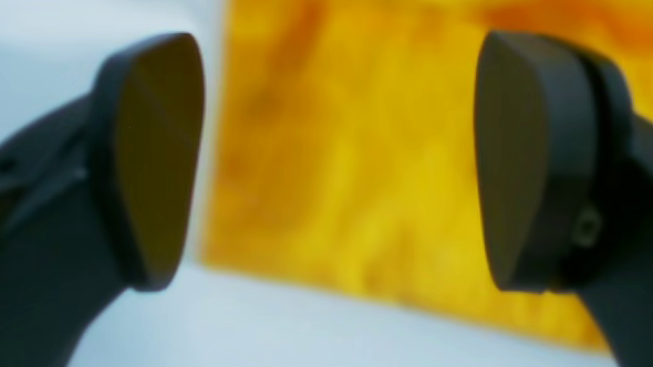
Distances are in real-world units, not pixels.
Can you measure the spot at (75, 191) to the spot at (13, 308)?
I'd say 0.015 m.
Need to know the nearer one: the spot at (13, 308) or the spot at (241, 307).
It's the spot at (13, 308).
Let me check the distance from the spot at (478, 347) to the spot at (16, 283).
0.109 m
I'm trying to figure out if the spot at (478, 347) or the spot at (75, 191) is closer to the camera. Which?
Pretty sure it's the spot at (75, 191).
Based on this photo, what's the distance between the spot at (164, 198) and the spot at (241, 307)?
0.058 m
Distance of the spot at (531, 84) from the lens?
It's 0.082 m away.
